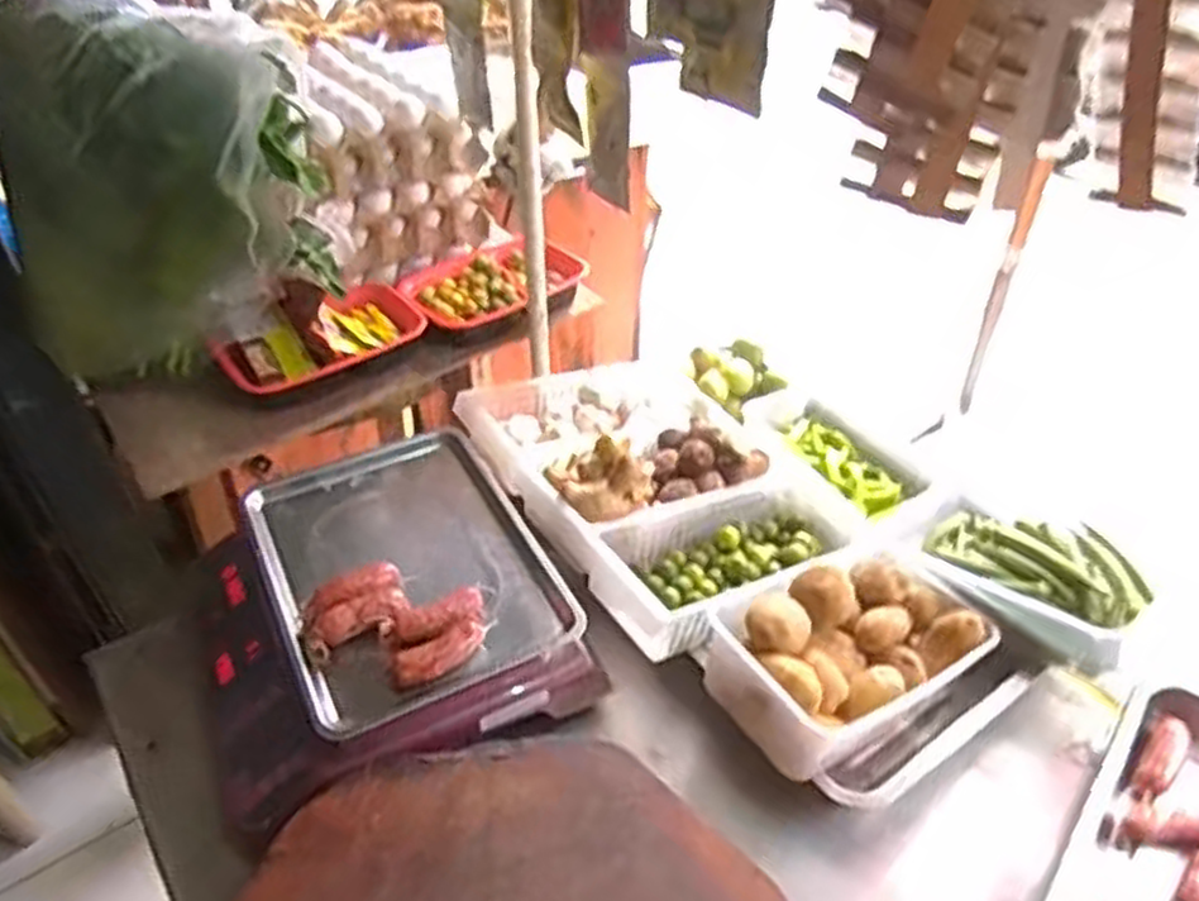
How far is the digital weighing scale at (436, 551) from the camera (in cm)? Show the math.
Edge pixels: (215, 765), (585, 610)
Real size ≈ 38.2 cm
Size in pixels = √((585 - 215)² + (765 - 610)²) = 401 px
Focal length ≈ 900 px
Depth = focal length · real size / size in pixels = 900 · 38.2 / 401 = 85.7 cm
